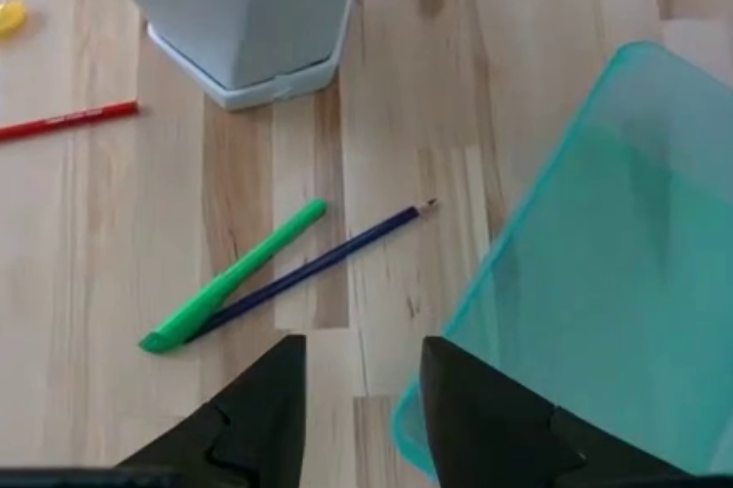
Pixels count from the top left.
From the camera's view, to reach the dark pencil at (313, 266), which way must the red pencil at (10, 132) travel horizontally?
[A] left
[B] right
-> [B] right
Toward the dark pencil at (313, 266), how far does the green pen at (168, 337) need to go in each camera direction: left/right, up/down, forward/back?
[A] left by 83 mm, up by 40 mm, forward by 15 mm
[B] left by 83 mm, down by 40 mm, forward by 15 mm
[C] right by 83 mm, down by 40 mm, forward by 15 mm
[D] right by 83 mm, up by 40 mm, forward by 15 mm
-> [D] right by 83 mm, up by 40 mm, forward by 15 mm
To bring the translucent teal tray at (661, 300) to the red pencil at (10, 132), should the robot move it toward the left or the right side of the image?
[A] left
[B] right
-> [A] left
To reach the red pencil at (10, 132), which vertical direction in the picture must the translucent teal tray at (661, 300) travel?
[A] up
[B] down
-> [A] up
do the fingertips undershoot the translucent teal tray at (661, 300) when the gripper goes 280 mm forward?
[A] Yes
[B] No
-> [B] No
